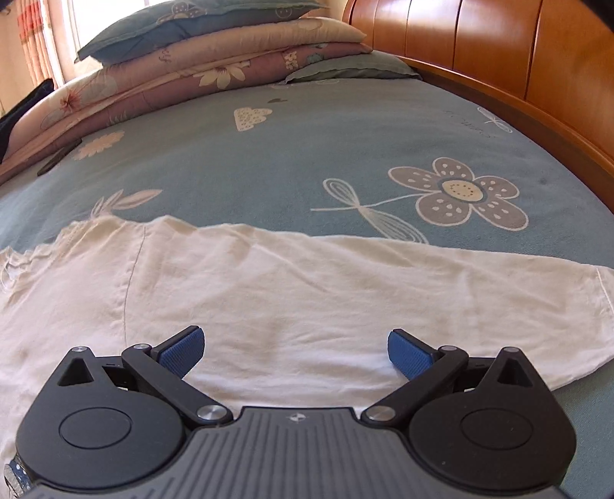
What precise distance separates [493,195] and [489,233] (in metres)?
0.079

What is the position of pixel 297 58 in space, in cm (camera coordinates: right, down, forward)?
(-0.1, -59.0, 66.7)

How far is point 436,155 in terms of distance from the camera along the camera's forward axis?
32.3 cm

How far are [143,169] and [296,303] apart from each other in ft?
1.080

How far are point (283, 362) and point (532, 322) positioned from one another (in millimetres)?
174

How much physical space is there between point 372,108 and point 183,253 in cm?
43.2

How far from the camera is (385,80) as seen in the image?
0.663 meters

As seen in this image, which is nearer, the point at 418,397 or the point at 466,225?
the point at 418,397

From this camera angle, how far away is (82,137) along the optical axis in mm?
628

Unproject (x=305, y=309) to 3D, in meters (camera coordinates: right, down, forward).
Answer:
(0.005, 0.028, 0.178)

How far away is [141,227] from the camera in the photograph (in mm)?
249

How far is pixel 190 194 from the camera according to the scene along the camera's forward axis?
0.292 meters

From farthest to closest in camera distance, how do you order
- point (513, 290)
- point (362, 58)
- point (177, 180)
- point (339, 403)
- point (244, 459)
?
1. point (362, 58)
2. point (177, 180)
3. point (513, 290)
4. point (339, 403)
5. point (244, 459)

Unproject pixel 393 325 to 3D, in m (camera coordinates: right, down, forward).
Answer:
(0.058, 0.037, 0.164)

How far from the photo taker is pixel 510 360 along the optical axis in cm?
7.1

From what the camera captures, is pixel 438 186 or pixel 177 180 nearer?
pixel 438 186

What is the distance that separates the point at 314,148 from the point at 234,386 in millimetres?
298

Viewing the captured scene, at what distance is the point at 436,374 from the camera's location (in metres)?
0.072

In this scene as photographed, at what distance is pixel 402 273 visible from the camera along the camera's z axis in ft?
0.629

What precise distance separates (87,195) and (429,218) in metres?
0.452

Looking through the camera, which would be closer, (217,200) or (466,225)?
(466,225)

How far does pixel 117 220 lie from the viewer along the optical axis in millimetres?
263

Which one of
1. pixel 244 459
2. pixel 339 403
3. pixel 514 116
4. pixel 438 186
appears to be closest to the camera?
pixel 244 459
